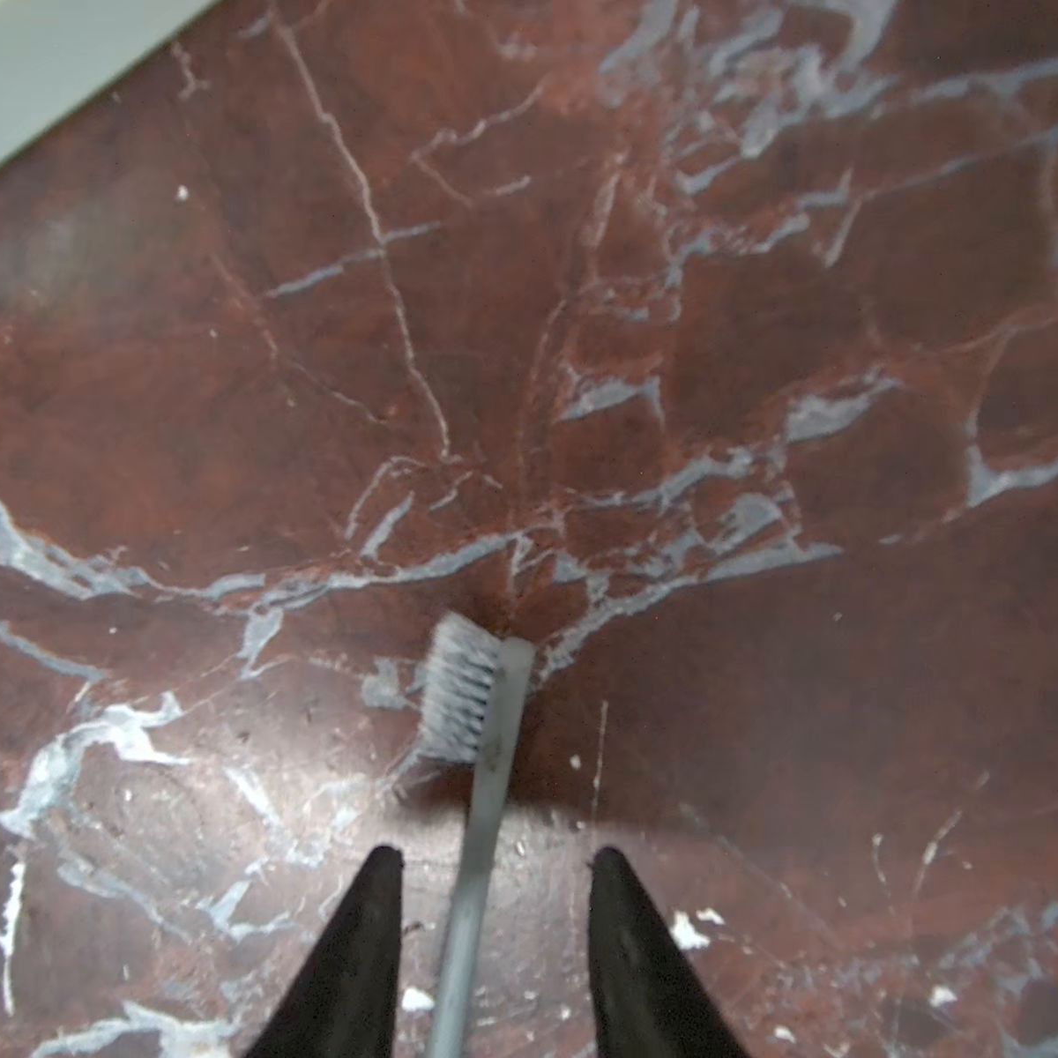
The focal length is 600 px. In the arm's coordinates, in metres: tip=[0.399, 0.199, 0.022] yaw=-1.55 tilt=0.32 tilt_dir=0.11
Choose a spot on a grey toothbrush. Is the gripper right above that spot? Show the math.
Grey toothbrush: pixel (478, 666)
Going straight down, the gripper lands at: (496, 823)
Offset right in the image ≈ -0.003 m
Offset up in the image ≈ 0.028 m
Image right, in the arm's axes = (cos(yaw), sin(yaw)) = (cos(-1.55), sin(-1.55)) = (0.021, -1.000)
Image up, in the arm's axes = (-sin(yaw), cos(yaw)) = (1.000, 0.021)
Move = offset right × image right + offset up × image up = -0.003 × (0.021, -1.000) + 0.028 × (1.000, 0.021) = (0.028, 0.004) m
Goal = tip + move = (0.399, 0.199) + (0.028, 0.004) = (0.427, 0.203) m
Length of the move = √(0.028² + 0.004²) = 0.028 m
Lined up (within 0.02 m)? 0.028 ≥ 0.02, so no
